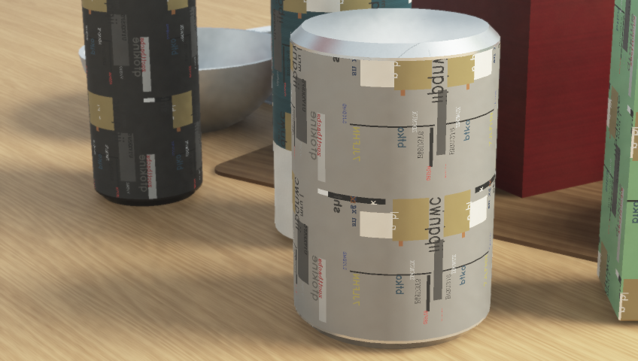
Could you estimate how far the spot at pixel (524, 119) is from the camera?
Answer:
Looks like 57.6 cm.
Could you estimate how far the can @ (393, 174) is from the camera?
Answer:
Looks like 41.3 cm.
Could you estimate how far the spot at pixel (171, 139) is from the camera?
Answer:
Looks like 57.7 cm.
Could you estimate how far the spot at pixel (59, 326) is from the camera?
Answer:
Looks like 45.8 cm.
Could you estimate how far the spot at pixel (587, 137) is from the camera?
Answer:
Looks like 59.9 cm.
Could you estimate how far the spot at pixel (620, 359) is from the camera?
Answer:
Looks like 42.8 cm.
